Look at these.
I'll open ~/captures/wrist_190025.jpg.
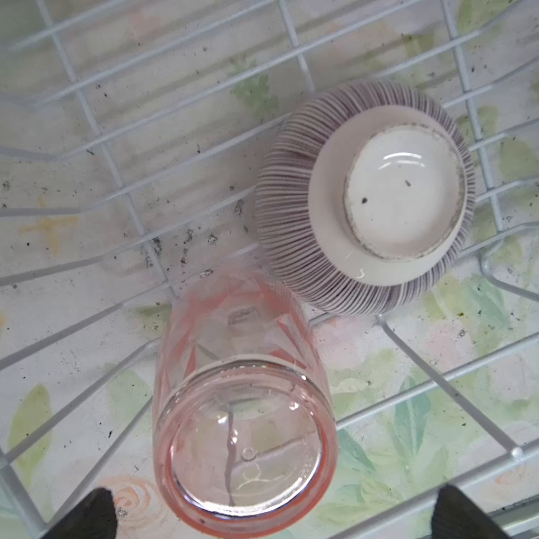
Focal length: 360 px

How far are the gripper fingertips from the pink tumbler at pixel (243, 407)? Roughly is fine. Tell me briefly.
roughly 1 in
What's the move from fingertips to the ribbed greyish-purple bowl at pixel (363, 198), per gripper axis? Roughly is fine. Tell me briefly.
Move 1 in right, 2 in up and 3 in forward.
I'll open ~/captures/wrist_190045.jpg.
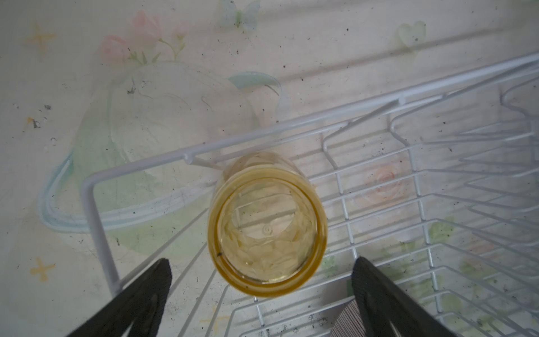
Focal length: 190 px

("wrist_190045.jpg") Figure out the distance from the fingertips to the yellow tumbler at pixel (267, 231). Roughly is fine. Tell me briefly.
I'd put it at 5 in.
